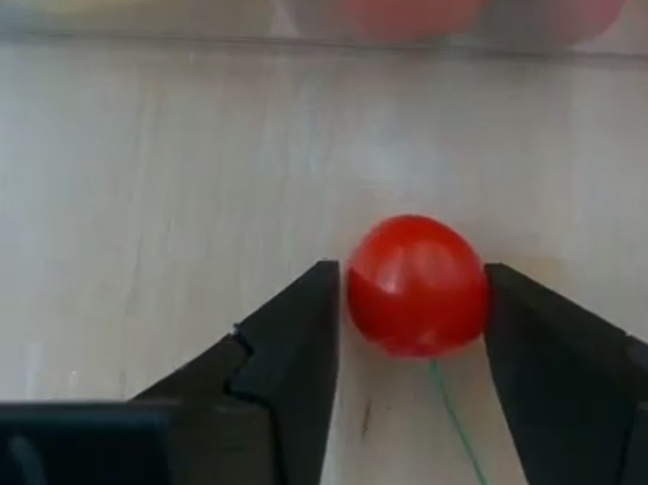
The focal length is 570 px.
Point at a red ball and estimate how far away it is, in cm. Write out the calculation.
Position in the image: (419, 296)
Endpoints: (347, 286), (487, 286)
Apparent span = 487 − 347 = 140 px
Physical span ≈ 2.4 cm
Depth = focal length × physical span / apparent span = 570 × 2.4 / 140 = 9.8 cm
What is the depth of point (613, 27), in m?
0.123
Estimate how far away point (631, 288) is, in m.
0.121
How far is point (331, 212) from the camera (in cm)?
11.4
